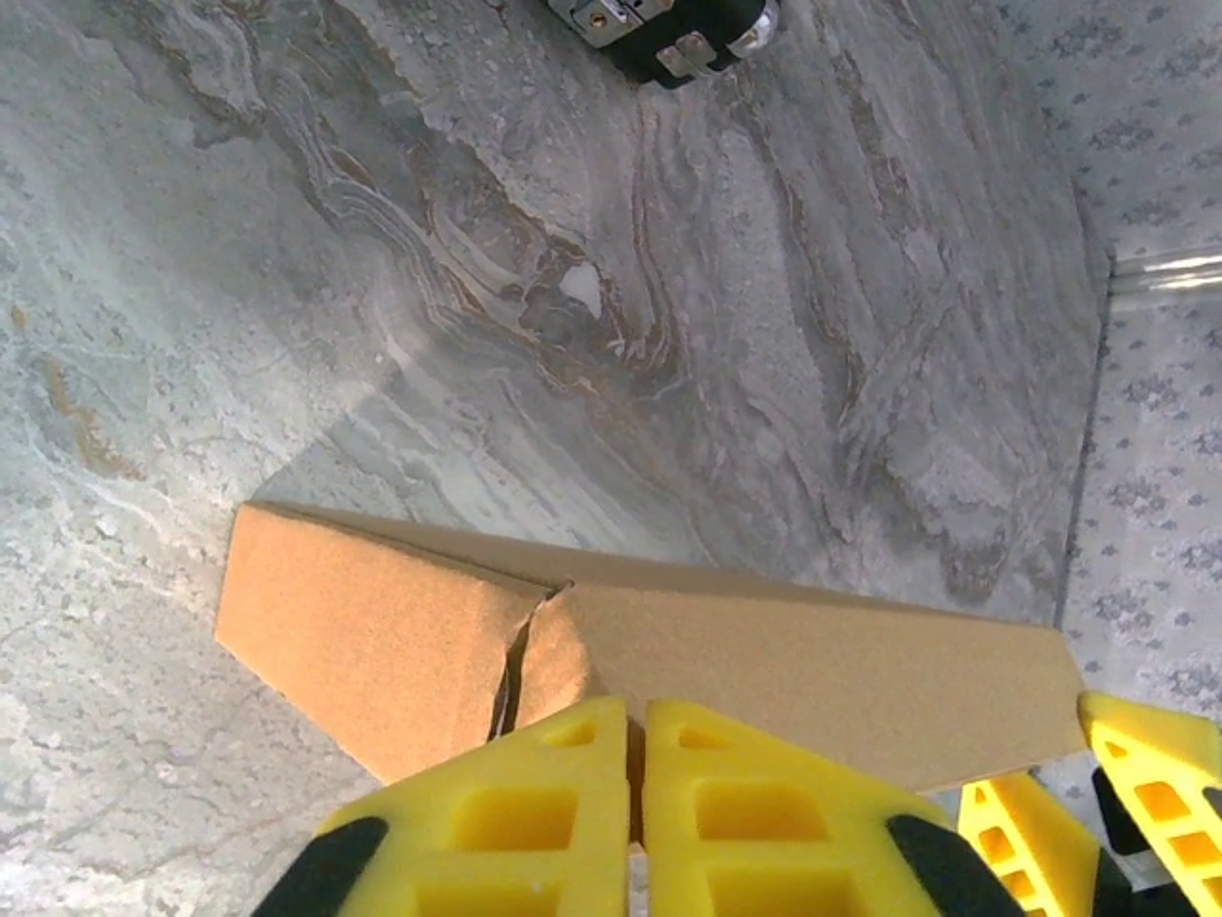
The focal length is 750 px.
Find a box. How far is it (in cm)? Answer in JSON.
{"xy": [409, 635], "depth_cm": 13.1}
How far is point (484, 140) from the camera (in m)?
0.256
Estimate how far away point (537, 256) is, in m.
0.273
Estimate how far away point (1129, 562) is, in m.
0.720
